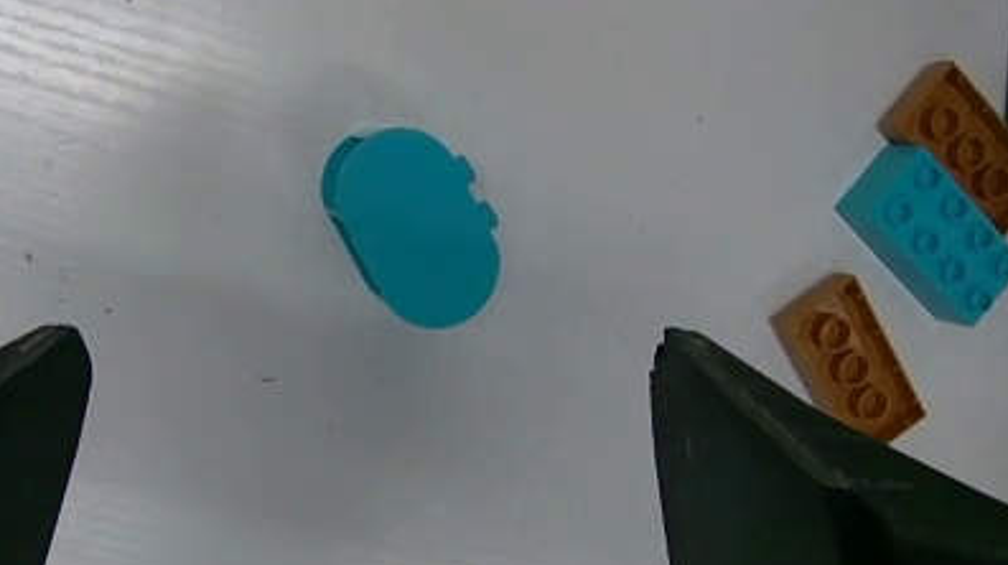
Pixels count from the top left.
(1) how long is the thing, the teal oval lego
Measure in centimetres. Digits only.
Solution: 6.3
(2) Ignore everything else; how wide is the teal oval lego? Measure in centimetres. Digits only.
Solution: 4.1
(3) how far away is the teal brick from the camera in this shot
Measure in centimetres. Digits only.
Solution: 34.6
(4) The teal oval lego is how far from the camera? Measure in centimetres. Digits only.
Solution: 29.7
